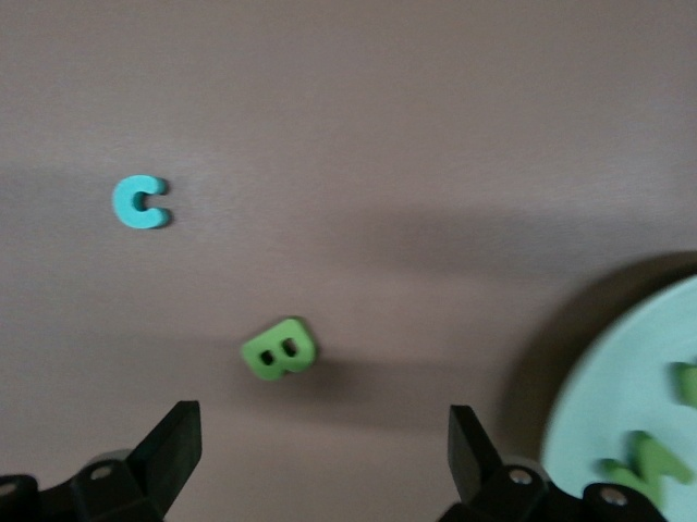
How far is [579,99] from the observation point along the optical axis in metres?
0.194

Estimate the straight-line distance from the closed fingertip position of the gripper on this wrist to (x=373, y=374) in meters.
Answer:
0.051

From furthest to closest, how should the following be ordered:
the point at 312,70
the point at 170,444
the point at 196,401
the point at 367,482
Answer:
the point at 367,482 → the point at 312,70 → the point at 196,401 → the point at 170,444

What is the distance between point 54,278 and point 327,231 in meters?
0.135

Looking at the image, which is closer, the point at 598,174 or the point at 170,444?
the point at 170,444

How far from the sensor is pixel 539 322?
20.6 cm

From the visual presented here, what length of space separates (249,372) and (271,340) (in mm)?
24

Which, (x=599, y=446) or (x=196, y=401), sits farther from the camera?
(x=599, y=446)

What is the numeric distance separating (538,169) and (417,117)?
0.062 metres

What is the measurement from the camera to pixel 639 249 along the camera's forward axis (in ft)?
0.663

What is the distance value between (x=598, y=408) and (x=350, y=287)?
0.135 metres

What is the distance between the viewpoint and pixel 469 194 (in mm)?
199

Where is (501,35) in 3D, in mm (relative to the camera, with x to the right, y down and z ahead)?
(68, -105, 190)

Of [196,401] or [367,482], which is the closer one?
[196,401]

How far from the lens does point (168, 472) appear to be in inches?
4.90

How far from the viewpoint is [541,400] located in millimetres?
211

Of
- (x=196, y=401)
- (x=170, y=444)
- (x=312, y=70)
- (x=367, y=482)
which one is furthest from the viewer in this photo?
(x=367, y=482)

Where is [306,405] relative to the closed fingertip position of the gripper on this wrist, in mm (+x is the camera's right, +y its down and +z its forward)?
(-12, 8, 48)

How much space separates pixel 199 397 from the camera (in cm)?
21.1

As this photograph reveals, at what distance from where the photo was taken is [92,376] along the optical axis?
0.210 m

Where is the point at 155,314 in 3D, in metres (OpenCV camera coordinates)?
(-0.096, 0.024, 0.206)

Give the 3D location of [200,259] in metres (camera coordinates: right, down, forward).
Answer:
(-0.072, -0.003, 0.202)

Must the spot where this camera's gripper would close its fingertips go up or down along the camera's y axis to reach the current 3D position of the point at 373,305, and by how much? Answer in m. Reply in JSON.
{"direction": "up", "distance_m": 0.043}

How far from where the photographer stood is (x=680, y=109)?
0.195 meters

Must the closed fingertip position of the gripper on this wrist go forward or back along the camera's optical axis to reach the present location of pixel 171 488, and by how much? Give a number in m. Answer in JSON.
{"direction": "back", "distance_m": 0.037}

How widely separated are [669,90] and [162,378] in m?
0.278

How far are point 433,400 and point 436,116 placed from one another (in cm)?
13.8
